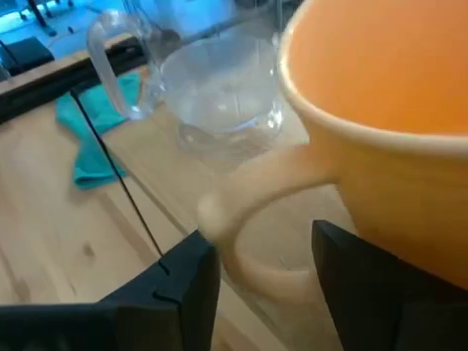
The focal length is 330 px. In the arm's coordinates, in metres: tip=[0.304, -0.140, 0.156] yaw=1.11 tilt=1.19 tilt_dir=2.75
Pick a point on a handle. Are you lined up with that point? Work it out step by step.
Handle: pixel (292, 169)
Where the gripper would land if lowered vertically: (275, 234)
Error right in the picture ≈ 0.007 m
Error up in the picture ≈ -0.007 m (measured parallel to the ground, though from here the point appears above the landing spot)
Picture right, in the arm's axes = (cos(yaw), sin(yaw)) = (cos(1.11), sin(1.11)) = (0.445, 0.896)
Picture up, in the arm's axes = (-sin(yaw), cos(yaw)) = (-0.896, 0.445)
Move = error right × picture right + error up × picture up = 0.007 × (0.445, 0.896) + (-0.007) × (-0.896, 0.445) = (0.009, 0.003) m
Target = tip + move = (0.304, -0.140) + (0.009, 0.003) = (0.313, -0.137) m
Distance to move = √(0.009² + 0.003²) = 0.009 m
Lined up (within 0.02 m)? 0.009 < 0.02, so yes
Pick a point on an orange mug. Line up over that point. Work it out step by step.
Orange mug: pixel (449, 187)
Where the gripper would land if lowered vertically: (275, 234)
Error right in the picture ≈ 0.035 m
Error up in the picture ≈ -0.023 m (measured parallel to the ground, though from here the point appears above the landing spot)
Picture right, in the arm's axes = (cos(yaw), sin(yaw)) = (cos(1.11), sin(1.11)) = (0.445, 0.896)
Picture up, in the arm's axes = (-sin(yaw), cos(yaw)) = (-0.896, 0.445)
Move = error right × picture right + error up × picture up = 0.035 × (0.445, 0.896) + (-0.023) × (-0.896, 0.445) = (0.036, 0.021) m
Target = tip + move = (0.304, -0.140) + (0.036, 0.021) = (0.340, -0.119) m
Distance to move = √(0.036² + 0.021²) = 0.042 m
Already lined up (within 0.02 m)? 0.042 ≥ 0.02, so no
